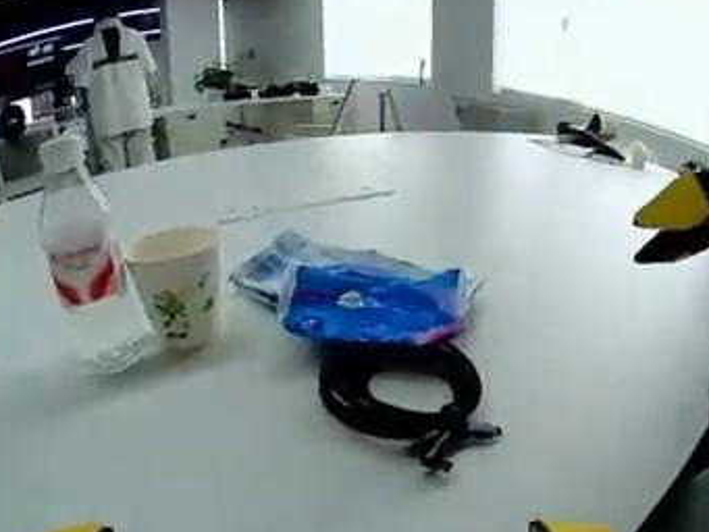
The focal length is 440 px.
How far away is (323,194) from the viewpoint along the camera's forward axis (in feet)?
2.30

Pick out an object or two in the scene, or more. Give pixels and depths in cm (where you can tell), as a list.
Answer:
- clear water bottle (75, 235)
- blue tissue pack (366, 302): 33.1 cm
- coiled black cable (404, 391)
- white round table (269, 526): 18.7 cm
- flat blue-and-white packet (275, 262)
- paper cup (173, 281): 28.5 cm

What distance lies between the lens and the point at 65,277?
0.24m

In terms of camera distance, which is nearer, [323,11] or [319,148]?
[319,148]

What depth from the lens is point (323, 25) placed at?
4465 millimetres

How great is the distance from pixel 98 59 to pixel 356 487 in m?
2.84

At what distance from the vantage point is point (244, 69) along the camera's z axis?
6.24 meters

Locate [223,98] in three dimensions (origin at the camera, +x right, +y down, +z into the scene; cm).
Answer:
(-107.8, -146.3, 344.7)

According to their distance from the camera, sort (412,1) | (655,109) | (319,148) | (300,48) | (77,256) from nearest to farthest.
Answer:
(77,256) < (319,148) < (655,109) < (412,1) < (300,48)

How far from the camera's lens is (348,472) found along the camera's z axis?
222mm

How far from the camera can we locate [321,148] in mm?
1096

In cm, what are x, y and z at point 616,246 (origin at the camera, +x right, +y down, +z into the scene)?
(38.6, -4.3, 56.6)

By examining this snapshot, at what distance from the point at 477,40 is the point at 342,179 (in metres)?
2.70

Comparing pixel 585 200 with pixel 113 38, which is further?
pixel 113 38

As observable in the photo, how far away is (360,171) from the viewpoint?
0.85 m

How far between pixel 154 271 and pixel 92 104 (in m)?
2.67

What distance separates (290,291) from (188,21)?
6165mm

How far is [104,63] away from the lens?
215.5cm
